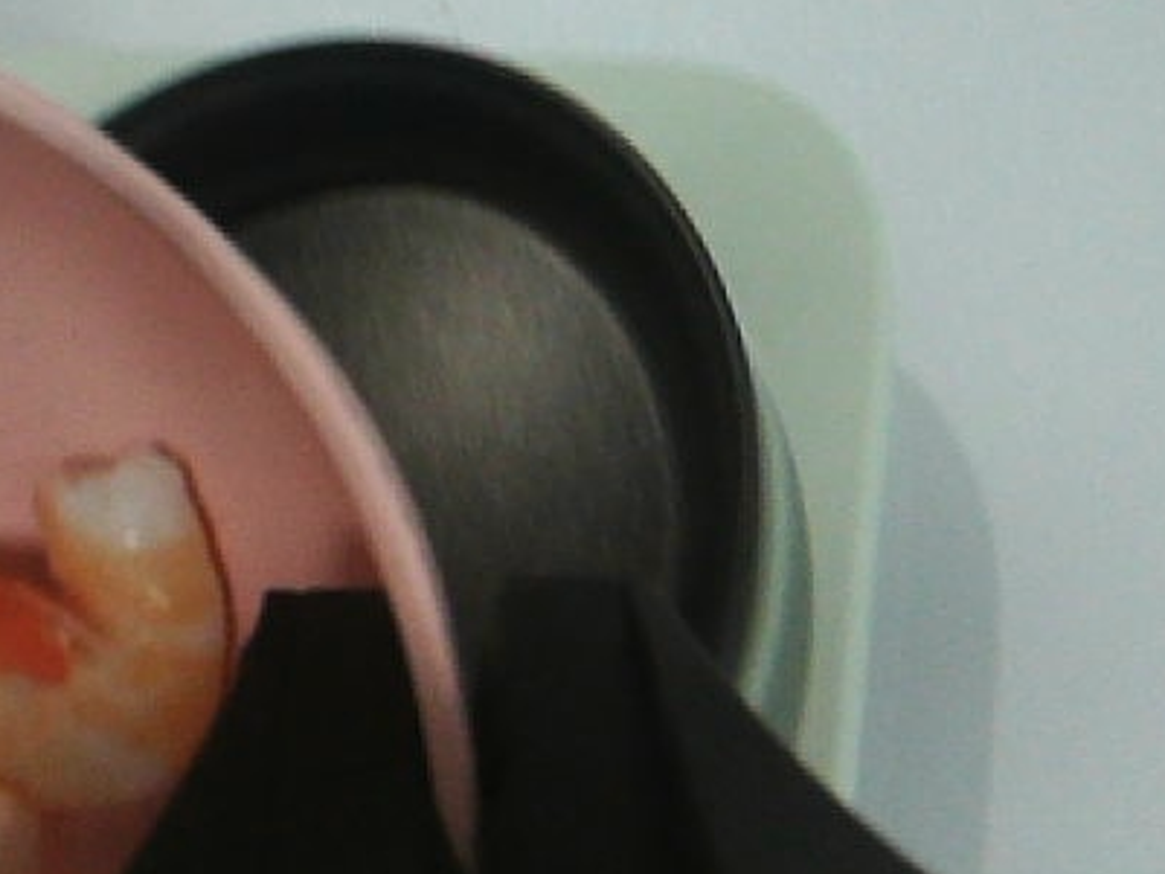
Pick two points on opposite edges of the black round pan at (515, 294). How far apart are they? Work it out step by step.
Real size ≈ 12.8 cm
Opposite edges: (312, 45), (720, 663)
Size in the image = √((720 − 312)² + (663 − 45)²) = 741 px
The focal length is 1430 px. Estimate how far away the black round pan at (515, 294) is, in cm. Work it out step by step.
Distance = focal length × real size / size in the image = 1430 × 12.8 / 741 = 24.7 cm
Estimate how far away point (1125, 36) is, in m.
0.293
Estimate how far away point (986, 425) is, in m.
0.272
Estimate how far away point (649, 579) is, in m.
0.222
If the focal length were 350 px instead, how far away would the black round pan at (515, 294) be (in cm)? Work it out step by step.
Distance = focal length × real size / size in the image = 350 × 12.8 / 741 = 6.0 cm
